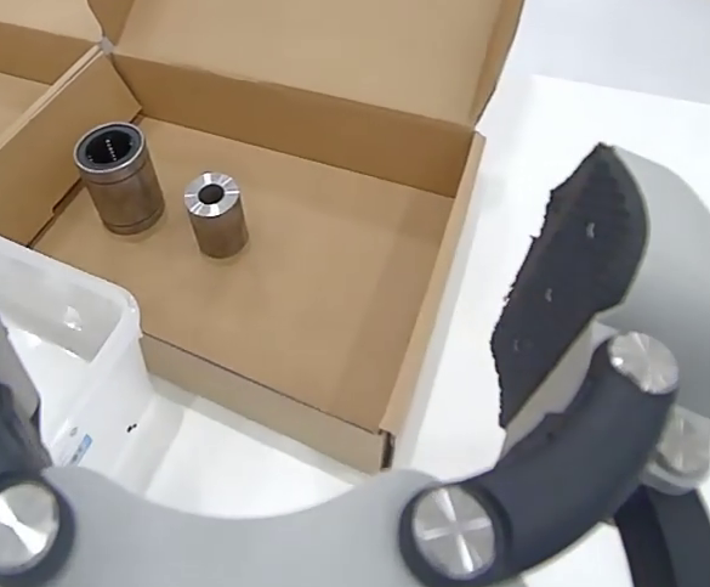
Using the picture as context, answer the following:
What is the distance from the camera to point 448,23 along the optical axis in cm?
39.3

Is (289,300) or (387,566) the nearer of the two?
(387,566)

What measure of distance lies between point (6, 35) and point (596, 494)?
609 mm

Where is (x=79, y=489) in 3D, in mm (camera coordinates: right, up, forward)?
(-30, -21, 66)

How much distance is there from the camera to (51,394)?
361mm

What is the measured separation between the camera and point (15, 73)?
1.702 ft

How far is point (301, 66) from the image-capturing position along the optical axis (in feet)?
1.357

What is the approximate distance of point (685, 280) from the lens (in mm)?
85

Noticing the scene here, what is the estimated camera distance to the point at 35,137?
402mm

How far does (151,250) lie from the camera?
0.418 m

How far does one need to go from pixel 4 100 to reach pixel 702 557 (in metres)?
0.607

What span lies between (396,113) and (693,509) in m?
0.345

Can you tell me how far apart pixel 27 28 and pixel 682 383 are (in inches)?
22.66

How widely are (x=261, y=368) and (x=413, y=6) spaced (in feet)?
0.888

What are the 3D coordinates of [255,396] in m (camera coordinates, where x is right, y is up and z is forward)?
(-0.055, -0.053, 0.322)

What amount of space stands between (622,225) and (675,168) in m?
0.432

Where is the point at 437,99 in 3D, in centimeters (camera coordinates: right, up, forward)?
(5.6, 13.1, 39.5)

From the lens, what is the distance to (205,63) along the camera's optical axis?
1.404ft

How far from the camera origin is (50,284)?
1.024ft
